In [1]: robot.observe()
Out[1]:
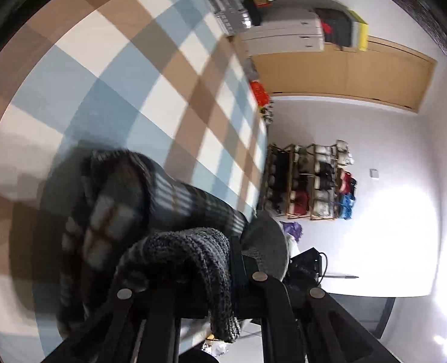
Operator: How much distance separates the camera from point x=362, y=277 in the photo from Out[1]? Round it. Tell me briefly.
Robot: Estimated at 1.2 meters.
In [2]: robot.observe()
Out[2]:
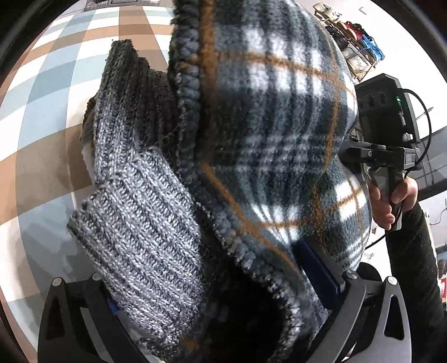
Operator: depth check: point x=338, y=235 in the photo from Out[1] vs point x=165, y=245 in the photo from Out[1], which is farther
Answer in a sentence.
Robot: Point x=338, y=235 in the photo from Out[1] is further away.
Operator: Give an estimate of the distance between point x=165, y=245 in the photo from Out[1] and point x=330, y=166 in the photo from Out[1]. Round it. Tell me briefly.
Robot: 1.6 meters or so.
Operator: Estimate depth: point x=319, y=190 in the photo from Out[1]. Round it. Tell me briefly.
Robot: Depth: 1.4 meters.
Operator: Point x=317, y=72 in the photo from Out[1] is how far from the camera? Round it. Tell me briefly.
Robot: Depth: 1.5 meters.
